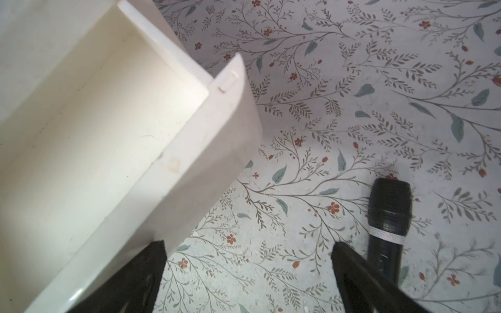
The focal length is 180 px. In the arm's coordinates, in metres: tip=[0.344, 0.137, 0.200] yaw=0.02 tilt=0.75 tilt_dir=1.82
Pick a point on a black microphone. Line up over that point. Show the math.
Black microphone: at (390, 200)
Where the gripper would land: (274, 221)
Gap right in the picture ≈ 0.147 m
Gap up in the picture ≈ 0.028 m
Picture right, in the arm's axes = (cos(yaw), sin(yaw)) = (cos(0.02), sin(0.02)) = (1.000, 0.020)
Picture up, in the arm's axes = (-sin(yaw), cos(yaw)) = (-0.020, 1.000)
Move = gap right × picture right + gap up × picture up = 0.147 × (1.000, 0.020) + 0.028 × (-0.020, 1.000) = (0.146, 0.031) m
Target = tip + move = (0.344, 0.137) + (0.146, 0.031) = (0.490, 0.168) m
Length of the move = √(0.146² + 0.031²) = 0.149 m
Lined up already (within 0.02 m)? 0.149 ≥ 0.02, so no
